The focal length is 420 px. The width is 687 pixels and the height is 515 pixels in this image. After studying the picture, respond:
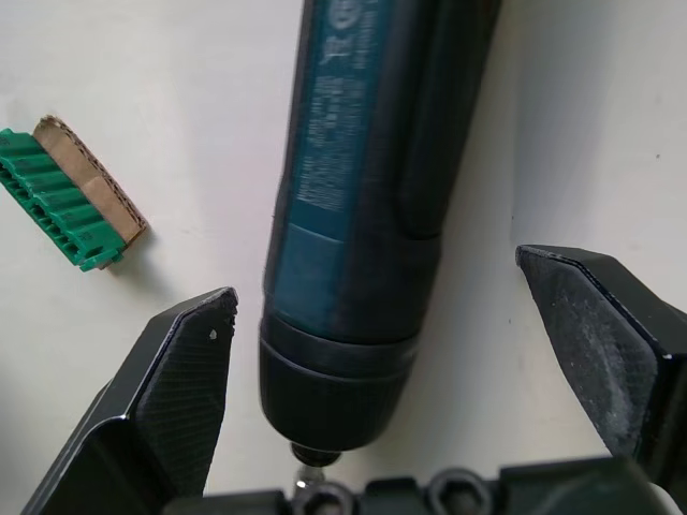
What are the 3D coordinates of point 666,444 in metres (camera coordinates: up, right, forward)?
(-0.028, 0.048, 0.061)

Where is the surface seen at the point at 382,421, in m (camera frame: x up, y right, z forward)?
(-0.040, 0.009, 0.100)

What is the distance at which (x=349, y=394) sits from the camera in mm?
93

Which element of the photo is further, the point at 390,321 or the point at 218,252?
the point at 218,252

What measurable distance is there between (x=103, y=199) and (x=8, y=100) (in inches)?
1.53

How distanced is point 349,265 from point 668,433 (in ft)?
0.19

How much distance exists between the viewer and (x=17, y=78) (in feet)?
0.38

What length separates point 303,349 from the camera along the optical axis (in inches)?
3.46

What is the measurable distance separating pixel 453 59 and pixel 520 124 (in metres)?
0.03

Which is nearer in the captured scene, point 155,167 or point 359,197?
point 359,197

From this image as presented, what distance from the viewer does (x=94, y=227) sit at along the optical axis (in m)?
0.12

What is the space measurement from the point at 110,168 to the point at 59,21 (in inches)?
1.50

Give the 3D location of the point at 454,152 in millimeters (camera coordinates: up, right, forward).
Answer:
(20, 21, 80)

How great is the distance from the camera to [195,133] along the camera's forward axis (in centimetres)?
10.8

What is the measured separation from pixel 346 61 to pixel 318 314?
0.05m

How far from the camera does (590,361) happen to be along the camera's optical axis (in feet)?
0.25

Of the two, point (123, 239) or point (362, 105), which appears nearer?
point (362, 105)

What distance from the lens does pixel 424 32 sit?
0.07m

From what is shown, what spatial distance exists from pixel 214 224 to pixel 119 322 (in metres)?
0.05

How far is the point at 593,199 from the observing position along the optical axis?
0.10 metres

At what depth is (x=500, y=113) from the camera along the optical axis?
0.10 metres
